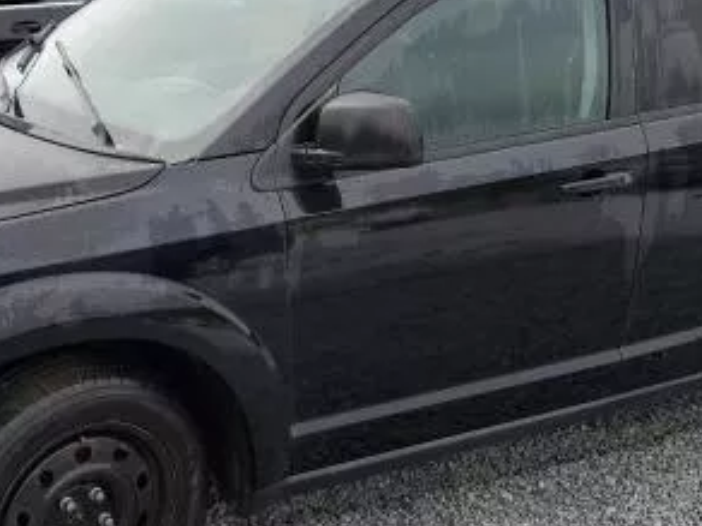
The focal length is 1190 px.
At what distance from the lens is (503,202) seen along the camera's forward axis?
3.26 metres

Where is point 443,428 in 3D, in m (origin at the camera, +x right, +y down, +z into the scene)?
(0.26, 0.47, 3.38)

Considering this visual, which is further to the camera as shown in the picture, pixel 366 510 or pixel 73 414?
pixel 366 510

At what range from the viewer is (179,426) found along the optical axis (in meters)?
2.92

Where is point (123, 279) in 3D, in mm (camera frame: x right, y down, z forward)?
(-531, 40, 2758)

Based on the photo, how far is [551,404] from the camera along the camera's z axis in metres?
3.58

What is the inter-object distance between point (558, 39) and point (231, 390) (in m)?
1.39

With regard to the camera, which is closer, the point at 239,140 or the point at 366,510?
the point at 239,140

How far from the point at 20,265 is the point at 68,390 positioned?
0.31m

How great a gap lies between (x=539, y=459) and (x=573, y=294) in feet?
2.75

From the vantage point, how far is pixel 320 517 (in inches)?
144

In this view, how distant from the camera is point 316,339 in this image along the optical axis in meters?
3.08

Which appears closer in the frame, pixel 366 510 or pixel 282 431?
pixel 282 431

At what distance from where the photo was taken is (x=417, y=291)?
3187 millimetres

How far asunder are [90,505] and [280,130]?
1.04 metres

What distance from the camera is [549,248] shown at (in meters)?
3.38

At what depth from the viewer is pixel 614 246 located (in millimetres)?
3507

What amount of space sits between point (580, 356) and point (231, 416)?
1131mm

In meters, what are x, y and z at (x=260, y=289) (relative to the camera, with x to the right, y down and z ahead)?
(-0.23, 0.07, 2.96)

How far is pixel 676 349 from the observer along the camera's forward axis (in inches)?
149

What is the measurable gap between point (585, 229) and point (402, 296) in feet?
2.05
